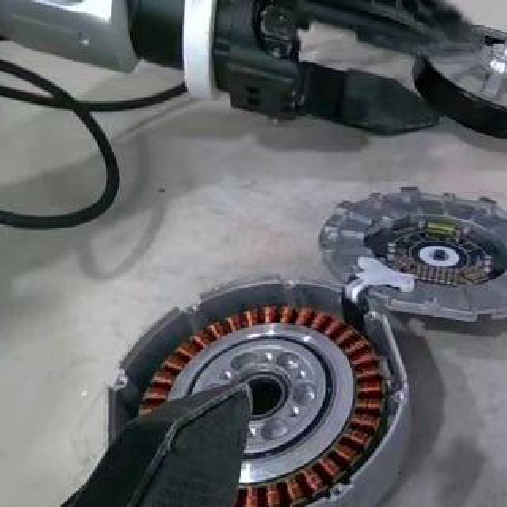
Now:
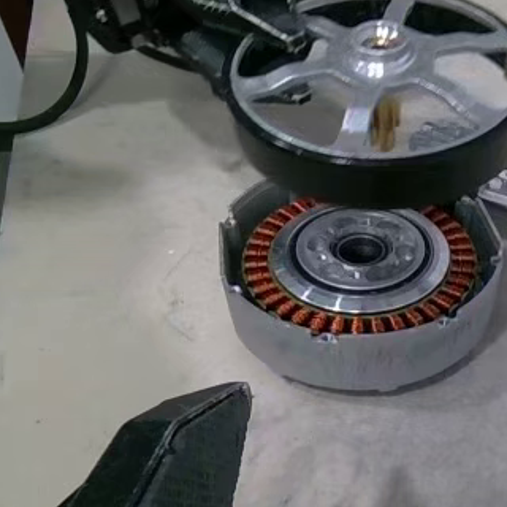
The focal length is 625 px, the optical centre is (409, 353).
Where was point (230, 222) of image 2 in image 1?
[122, 381]
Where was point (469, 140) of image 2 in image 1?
moved
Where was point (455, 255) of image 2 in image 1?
[360, 387]
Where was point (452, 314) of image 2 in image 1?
[351, 474]
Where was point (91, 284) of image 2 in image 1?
[6, 443]
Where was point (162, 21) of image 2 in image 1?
moved
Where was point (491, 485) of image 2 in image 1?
out of view
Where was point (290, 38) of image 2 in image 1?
moved
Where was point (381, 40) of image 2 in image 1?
moved
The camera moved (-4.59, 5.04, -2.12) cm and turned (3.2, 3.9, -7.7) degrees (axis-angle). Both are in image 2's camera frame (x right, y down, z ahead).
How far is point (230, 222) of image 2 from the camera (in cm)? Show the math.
Same point in image 1: (122, 381)
Lens distortion: small
Corrected for the turn = (122, 381) rotated by (-3.2, -3.9, 7.7) degrees = (64, 374)
Disparity in x = 64 - 230 = -166 px
Pixels from centre = 64 - 409 = -345 px
Depth = (focal length * move right - pixels from centre * move ahead) / disparity = (625 * (-4.59) - (-345) * (-2.12)) / (-166) = (-2868.75 - 731.4) / (-166) = -3600.15 / (-166) = 21.7 cm
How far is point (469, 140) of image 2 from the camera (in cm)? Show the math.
Same point in image 1: it moved, so can't triangulate
Depth by eye: about 15.2 cm
